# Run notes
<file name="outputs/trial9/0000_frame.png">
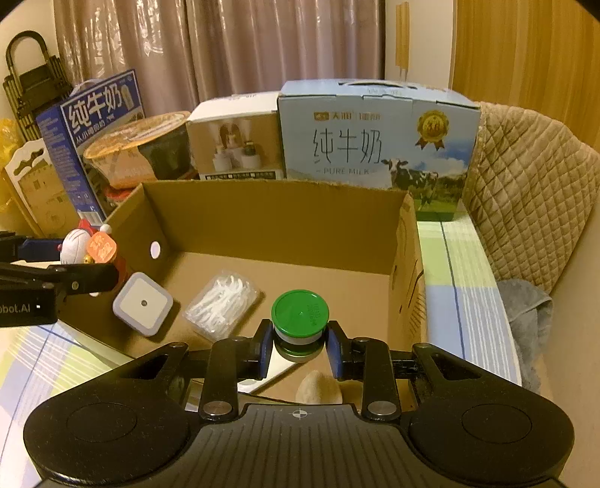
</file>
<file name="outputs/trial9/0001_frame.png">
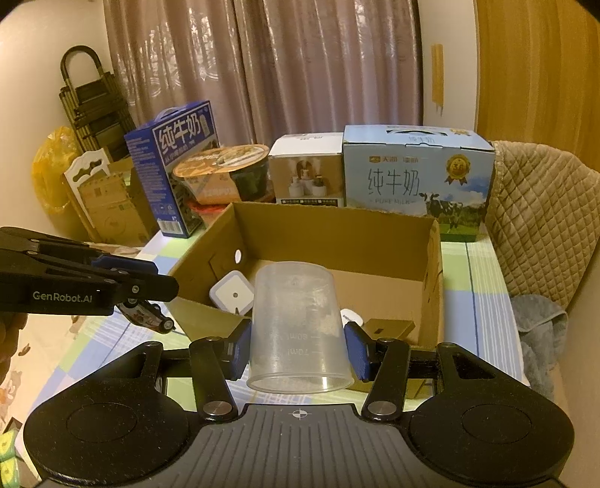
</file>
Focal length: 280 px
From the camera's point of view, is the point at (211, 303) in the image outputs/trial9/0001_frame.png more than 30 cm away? Yes.
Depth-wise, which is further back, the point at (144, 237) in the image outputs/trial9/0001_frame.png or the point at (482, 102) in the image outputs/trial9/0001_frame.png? point at (144, 237) in the image outputs/trial9/0001_frame.png
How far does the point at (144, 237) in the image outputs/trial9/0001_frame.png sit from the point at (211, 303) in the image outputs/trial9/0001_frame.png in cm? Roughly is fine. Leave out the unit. 96
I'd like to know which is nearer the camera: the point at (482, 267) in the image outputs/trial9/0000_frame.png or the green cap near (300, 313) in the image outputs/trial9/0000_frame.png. green cap near (300, 313) in the image outputs/trial9/0000_frame.png
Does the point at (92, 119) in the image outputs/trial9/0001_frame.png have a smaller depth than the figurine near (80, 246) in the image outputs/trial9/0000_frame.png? No.
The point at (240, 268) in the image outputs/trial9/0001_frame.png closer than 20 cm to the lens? No.
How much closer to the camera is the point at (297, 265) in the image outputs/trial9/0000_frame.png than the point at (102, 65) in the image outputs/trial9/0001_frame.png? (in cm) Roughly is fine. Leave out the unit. 85
